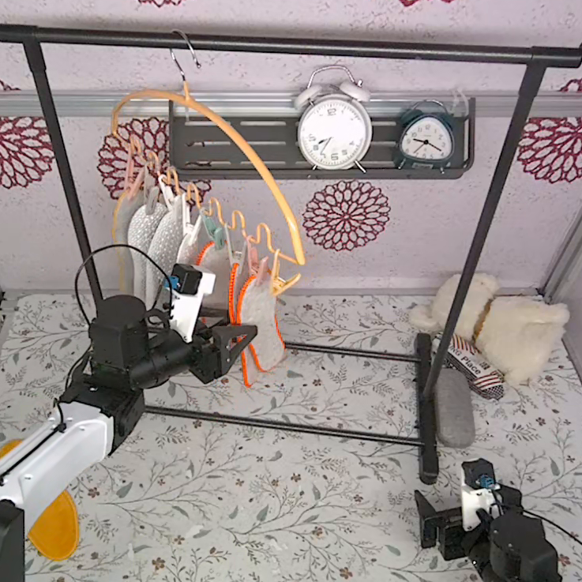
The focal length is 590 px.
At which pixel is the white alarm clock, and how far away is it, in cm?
(335, 110), 88.7 cm
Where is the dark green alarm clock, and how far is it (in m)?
(426, 133), 0.918 m
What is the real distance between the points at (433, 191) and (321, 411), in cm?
46.8
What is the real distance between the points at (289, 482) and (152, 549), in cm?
24.2
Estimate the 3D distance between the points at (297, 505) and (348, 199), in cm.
57.9
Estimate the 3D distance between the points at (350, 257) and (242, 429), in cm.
45.0
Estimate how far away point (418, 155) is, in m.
0.917
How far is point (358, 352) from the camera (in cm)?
113.3
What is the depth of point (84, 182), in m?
1.071
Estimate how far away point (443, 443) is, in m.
0.998
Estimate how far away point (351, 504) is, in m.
0.941
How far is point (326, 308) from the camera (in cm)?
122.1
